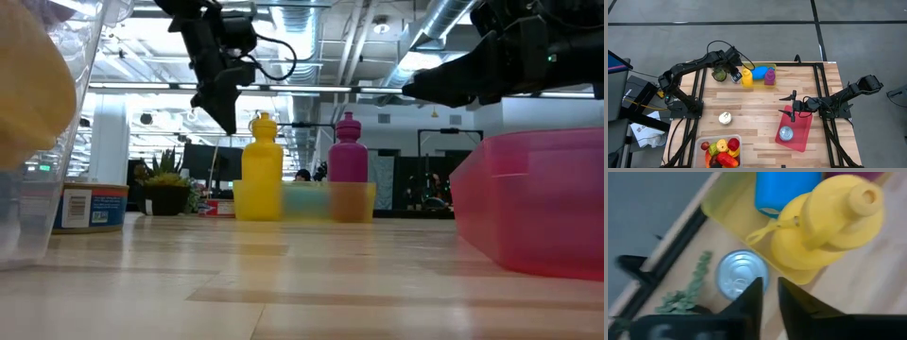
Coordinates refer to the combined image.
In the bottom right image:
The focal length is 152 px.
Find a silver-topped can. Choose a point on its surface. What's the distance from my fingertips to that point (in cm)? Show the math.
Where the fingertips would meet: at (772, 283), depth: about 11.0 cm
Silver-topped can: at (741, 273), depth: about 23.9 cm
Ahead = object depth - fingertip depth = 23.9 - 11.0 = 12.9 cm
Right of the fingertips: about -3.7 cm
Down from the fingertips: about 0.6 cm
Total distance = sqrt(ahead^2 + right^2 + down^2) = sqrt(12.9^2 + (-3.7)^2 + 0.6^2) = 13.4 cm
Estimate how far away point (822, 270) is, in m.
0.27
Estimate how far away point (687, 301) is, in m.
0.21
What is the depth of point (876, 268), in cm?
26.3
